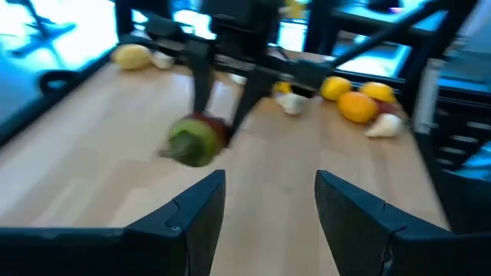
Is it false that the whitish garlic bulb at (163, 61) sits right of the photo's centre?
Yes

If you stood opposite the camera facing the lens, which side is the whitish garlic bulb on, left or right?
Right

